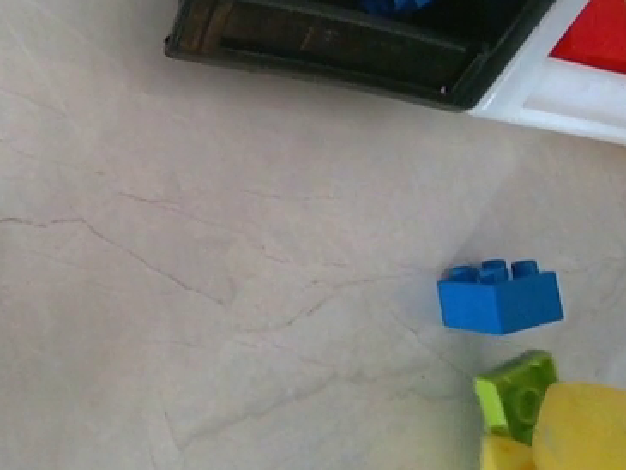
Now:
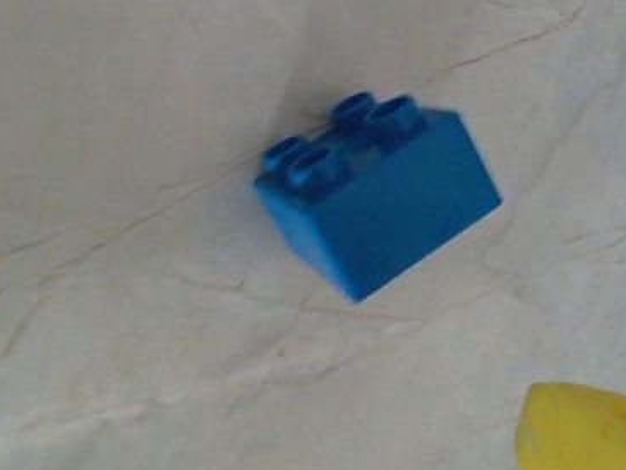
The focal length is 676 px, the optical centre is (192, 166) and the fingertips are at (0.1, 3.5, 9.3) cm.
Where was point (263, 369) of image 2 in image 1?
[412, 381]
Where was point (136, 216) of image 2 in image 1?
[385, 274]
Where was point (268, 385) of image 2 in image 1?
[412, 391]
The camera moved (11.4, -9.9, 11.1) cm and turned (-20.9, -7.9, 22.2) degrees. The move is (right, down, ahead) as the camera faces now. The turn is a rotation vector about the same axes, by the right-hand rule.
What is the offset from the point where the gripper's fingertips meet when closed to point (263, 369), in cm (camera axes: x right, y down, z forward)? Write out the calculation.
Match in image 1: (412, 381)
Lens distortion: small
With the camera's turn undone = (412, 381) rotated by (20.9, 7.9, -22.2) degrees = (533, 18)
Shift in y = 18 − 369 = -351 px
Pixels from centre = 18 − 166 = -148 px
Depth = (focal length × move down − pixels from centre × move ahead) ÷ shift = (676 × (-9.9) − (-148) × 11.1) ÷ (-351) = (-6692.4 − (-1642.8)) ÷ (-351) = -5049.6 ÷ (-351) = 14.4 cm
Right of the camera = (x − centre x) × depth ÷ focal length = (263 − 192) × 14.4 ÷ 676 = 1.5 cm
Down from the camera = (y − centre y) × depth ÷ focal length = (369 − 166) × 14.4 ÷ 676 = 4.3 cm
Offset = (right, down, depth) − fingertips = (1.5, 4.3, 14.4) − (0.1, 3.5, 9.3) = (1.4, 0.8, 5.1) cm
Between the fingers? no
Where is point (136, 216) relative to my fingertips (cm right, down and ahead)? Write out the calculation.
Match in image 1: (385, 274)
Lens distortion: small
With the camera's turn undone = (385, 274) rotated by (20.9, 7.9, -22.2) degrees = (476, -79)
Shift in x = 476 − 136 = 340 px
Pixels from centre = 476 − 192 = 284 px
Depth = (focal length × move right − pixels from centre × move ahead) ÷ shift = (676 × 11.4 − 284 × 11.1) ÷ 340 = (7706.4 − 3152.4) ÷ 340 = 4554 ÷ 340 = 13.4 cm
Right of the camera = (x − centre x) × depth ÷ focal length = (136 − 192) × 13.4 ÷ 676 = -1.1 cm
Down from the camera = (y − centre y) × depth ÷ focal length = (216 − 166) × 13.4 ÷ 676 = 1.0 cm
Offset = (right, down, depth) − fingertips = (-1.1, 1.0, 13.4) − (0.1, 3.5, 9.3) = (-1.2, -2.5, 4.1) cm
Between the fingers? no
